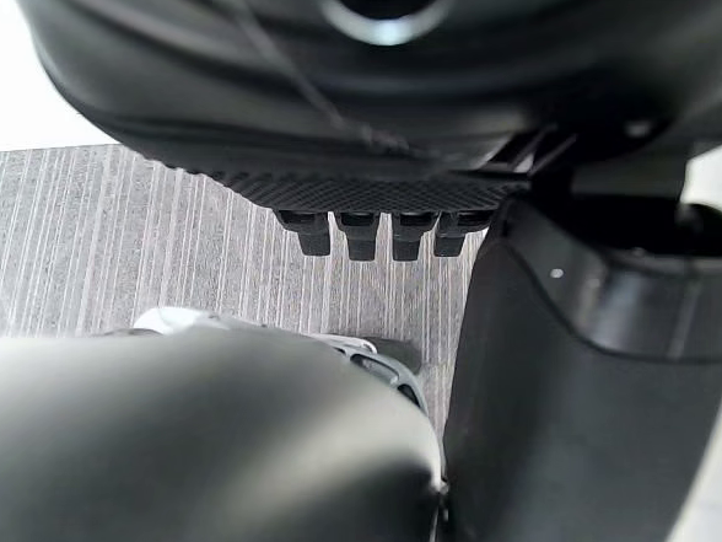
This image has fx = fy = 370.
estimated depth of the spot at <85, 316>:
66.1 cm
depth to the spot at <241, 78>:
5.0 cm
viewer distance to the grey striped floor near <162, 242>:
67.2 cm
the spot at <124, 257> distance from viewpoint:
67.7 cm
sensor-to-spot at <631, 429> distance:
4.5 cm
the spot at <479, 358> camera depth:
6.2 cm
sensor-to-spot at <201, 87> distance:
5.1 cm
